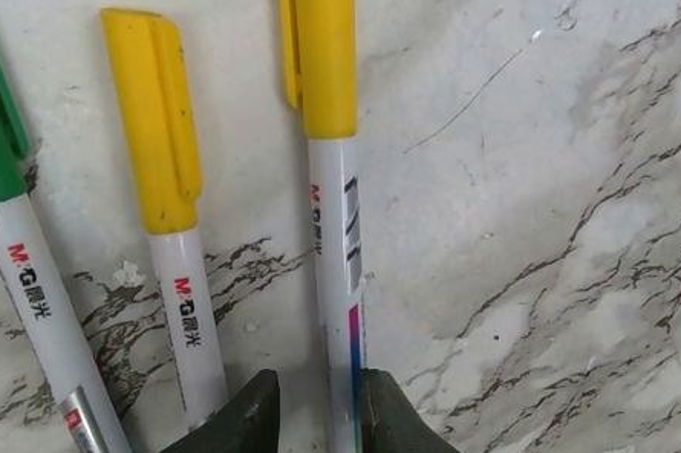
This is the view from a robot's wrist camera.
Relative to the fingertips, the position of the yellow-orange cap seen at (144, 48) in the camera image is higher.
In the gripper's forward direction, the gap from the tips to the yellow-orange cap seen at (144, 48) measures 2.9cm.
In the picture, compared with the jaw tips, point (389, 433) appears lower.
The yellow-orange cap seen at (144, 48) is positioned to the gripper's left.
